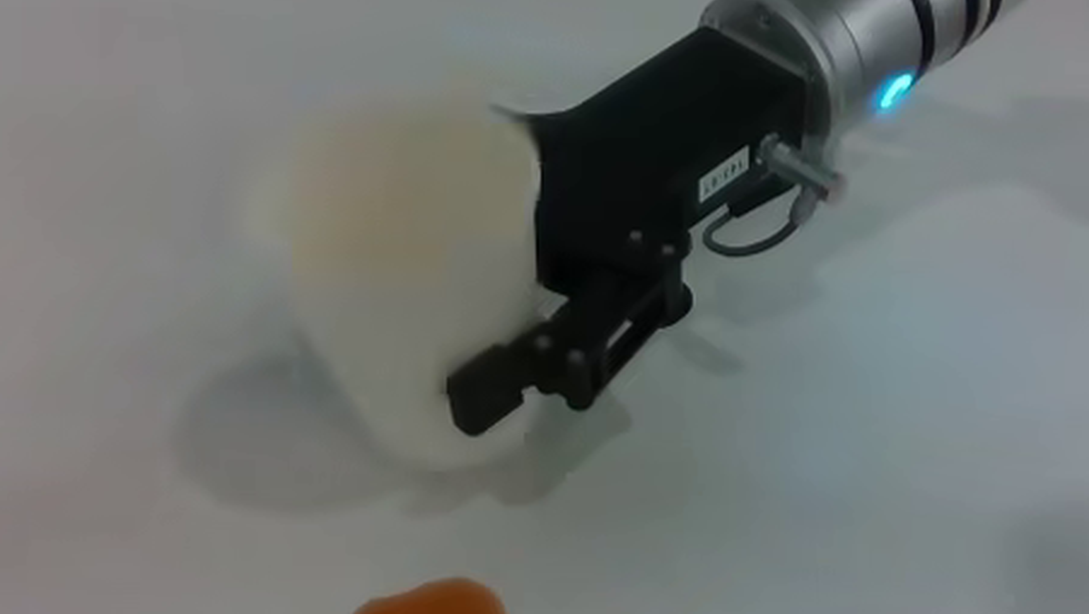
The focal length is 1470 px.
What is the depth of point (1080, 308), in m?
0.52
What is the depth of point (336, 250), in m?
0.36
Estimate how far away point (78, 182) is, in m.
0.52
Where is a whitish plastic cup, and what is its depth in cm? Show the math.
Location: (411, 197)
Endpoints: (409, 102), (409, 462)
Span in the image = 462 − 102 = 360 px
Real span ≈ 9.8 cm
Distance = focal length × real span / span in the image = 1470 × 9.8 / 360 = 40.0 cm
